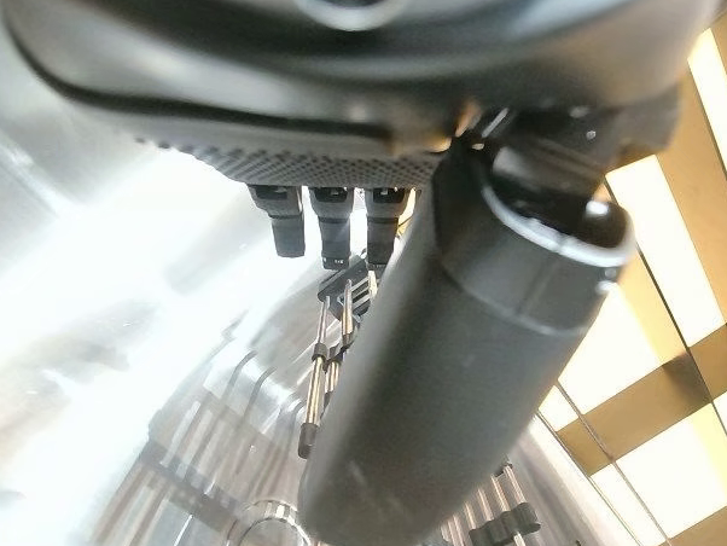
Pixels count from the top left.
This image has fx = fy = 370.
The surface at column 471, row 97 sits fifty-two millimetres from the camera.
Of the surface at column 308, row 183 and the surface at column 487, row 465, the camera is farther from the surface at column 308, row 183.
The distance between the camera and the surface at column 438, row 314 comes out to fifty-seven millimetres.
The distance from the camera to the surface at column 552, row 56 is forty-six millimetres.
